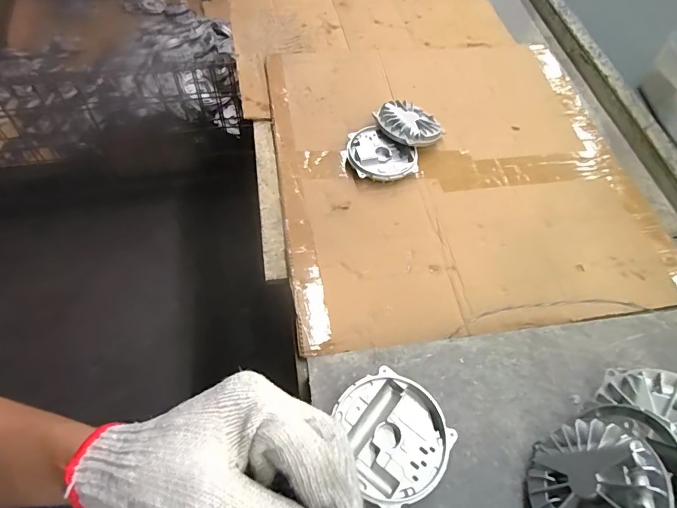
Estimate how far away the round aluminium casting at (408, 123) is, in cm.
69.9
